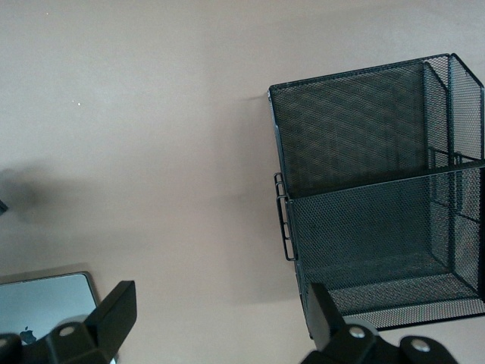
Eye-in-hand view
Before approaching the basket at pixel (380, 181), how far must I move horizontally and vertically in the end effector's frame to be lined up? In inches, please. 6.7 in right, 1.6 in up
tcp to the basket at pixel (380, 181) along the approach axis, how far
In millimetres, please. approx. 179 mm
